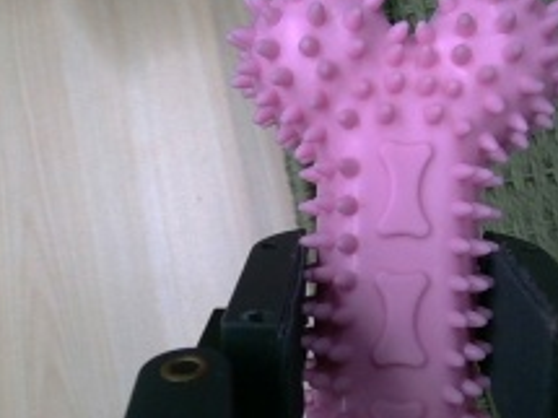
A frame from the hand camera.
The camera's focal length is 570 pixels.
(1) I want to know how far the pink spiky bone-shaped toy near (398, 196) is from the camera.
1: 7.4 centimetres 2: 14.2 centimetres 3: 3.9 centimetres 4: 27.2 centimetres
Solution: 1
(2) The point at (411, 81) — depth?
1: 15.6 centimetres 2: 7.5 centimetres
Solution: 2
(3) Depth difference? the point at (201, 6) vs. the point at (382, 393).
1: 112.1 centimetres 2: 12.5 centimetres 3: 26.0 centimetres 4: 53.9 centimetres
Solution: 3
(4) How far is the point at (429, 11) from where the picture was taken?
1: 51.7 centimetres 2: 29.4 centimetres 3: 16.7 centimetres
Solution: 2
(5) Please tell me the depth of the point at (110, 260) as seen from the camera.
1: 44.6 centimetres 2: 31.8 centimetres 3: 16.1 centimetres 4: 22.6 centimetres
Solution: 2
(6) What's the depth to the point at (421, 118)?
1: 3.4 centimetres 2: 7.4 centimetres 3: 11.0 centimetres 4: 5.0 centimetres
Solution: 2
